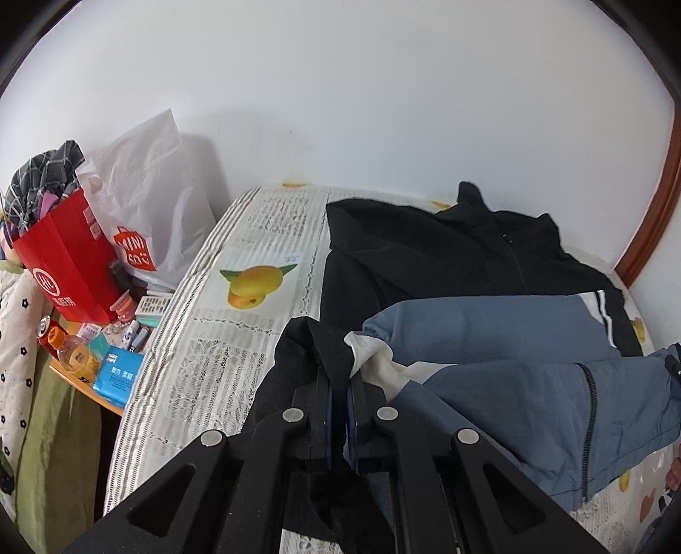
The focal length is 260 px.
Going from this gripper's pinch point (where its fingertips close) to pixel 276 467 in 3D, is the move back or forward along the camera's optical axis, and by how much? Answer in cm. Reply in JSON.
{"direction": "back", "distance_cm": 7.6}

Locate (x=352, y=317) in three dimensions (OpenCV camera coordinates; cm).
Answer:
(1.2, 1.8, 21.3)

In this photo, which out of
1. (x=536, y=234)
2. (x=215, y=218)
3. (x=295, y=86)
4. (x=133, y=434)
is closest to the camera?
(x=133, y=434)

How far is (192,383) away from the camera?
18.1 cm

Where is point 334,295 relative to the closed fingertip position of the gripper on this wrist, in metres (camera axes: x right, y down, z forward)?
(-0.002, -0.035, 0.098)

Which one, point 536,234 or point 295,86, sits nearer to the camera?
point 295,86

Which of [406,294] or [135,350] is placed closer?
[406,294]

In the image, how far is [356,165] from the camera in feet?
1.18

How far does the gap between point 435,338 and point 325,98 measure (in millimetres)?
331

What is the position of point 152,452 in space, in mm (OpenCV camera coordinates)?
(-142, 121, 136)

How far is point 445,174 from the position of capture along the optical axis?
13.83 inches

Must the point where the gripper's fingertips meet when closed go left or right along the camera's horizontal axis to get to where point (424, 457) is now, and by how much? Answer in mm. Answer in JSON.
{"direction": "right", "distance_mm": 23}

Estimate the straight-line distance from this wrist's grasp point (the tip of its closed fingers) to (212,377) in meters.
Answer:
0.12

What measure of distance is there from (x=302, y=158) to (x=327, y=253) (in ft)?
0.59

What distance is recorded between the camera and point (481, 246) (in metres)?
0.31

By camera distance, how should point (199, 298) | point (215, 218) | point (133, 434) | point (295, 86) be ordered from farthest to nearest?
1. point (215, 218)
2. point (295, 86)
3. point (199, 298)
4. point (133, 434)

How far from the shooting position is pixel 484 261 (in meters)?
0.28

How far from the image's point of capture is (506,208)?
1.209 ft

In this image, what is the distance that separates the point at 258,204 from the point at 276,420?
0.33 m

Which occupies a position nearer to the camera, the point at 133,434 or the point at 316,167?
the point at 133,434

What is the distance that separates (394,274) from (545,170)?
1.171 feet

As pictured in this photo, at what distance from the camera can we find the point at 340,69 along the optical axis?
25.3 cm

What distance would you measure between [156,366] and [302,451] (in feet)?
0.64

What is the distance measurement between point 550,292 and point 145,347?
61.8 cm

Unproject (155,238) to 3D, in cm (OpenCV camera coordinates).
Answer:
(-28.5, -8.8, 33.4)

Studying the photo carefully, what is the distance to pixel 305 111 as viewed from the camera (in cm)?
30.3

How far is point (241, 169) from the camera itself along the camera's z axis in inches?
14.71
